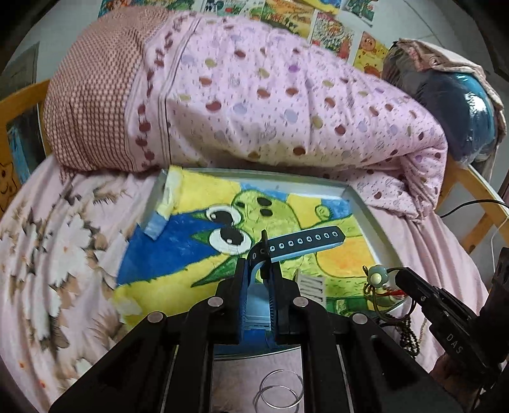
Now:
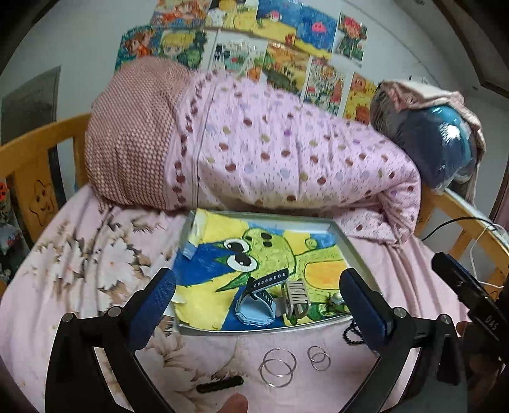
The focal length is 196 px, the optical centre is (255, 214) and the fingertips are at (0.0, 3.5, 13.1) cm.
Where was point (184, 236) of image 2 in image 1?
[152, 204]
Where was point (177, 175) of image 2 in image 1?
[141, 122]
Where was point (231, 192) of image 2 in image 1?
[215, 141]
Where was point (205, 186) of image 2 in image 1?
[179, 134]
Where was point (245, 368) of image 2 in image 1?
[233, 401]
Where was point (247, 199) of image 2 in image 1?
[239, 151]
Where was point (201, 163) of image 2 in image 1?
[171, 101]
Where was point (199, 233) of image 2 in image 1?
[172, 198]
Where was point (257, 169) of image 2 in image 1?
[252, 108]
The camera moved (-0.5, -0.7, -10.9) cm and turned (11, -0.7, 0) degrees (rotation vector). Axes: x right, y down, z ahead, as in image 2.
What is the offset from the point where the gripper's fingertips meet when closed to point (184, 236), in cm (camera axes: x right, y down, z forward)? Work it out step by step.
Same point in image 1: (152, 204)
Lens distortion: too large to triangulate
Depth ≈ 33.6 cm
Right of the camera ≈ -12.8 cm
Down from the camera ≈ 4.0 cm
From the fingertips = (right, down, depth) − fingertips = (-12.8, 4.0, 33.6) − (0.0, 3.5, 13.1) = (-12.8, 0.5, 20.5) cm
If I closed now, would that point be between the fingertips? no
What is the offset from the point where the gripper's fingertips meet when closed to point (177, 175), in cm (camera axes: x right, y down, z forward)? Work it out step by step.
Same point in image 1: (141, 122)
Lens distortion: too large to triangulate
Depth ≈ 33.4 cm
Right of the camera ≈ -14.2 cm
Down from the camera ≈ -7.1 cm
From the fingertips = (right, down, depth) − fingertips = (-14.2, -7.1, 33.4) − (0.0, 3.5, 13.1) = (-14.2, -10.6, 20.3) cm
If I closed now, would that point be between the fingertips? no
